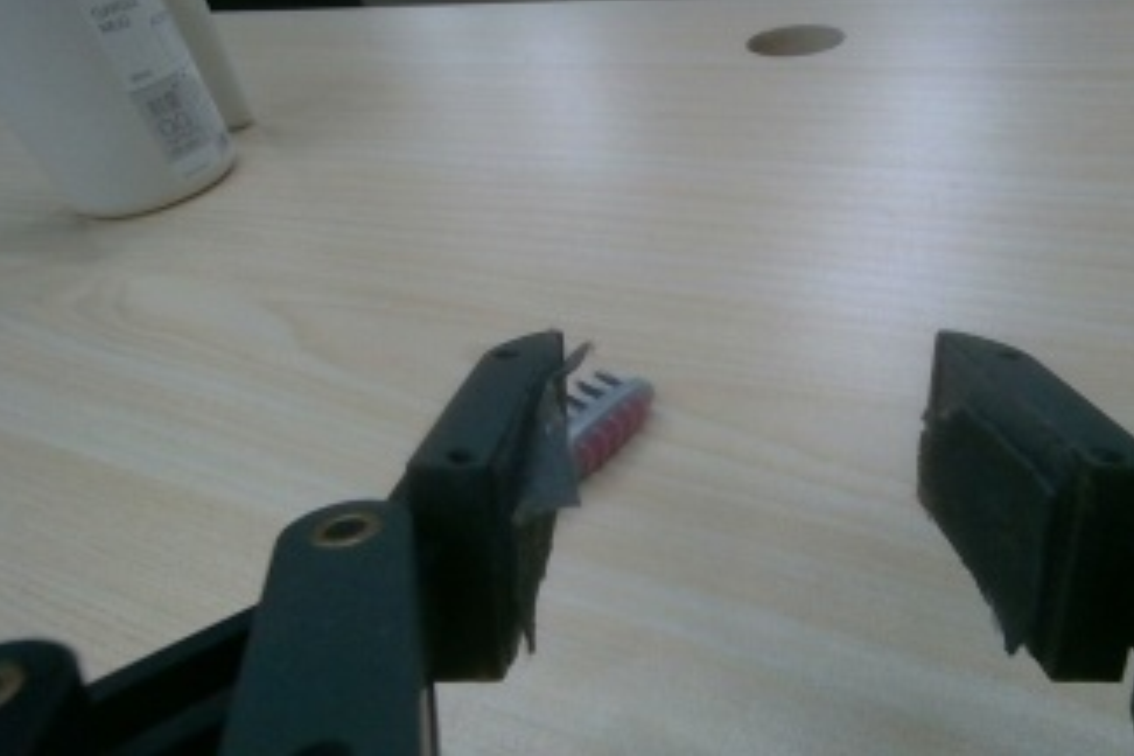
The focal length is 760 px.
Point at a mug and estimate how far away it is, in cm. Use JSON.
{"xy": [103, 82], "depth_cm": 28.7}
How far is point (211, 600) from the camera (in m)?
0.160
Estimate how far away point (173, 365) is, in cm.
23.0
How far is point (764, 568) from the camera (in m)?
0.147
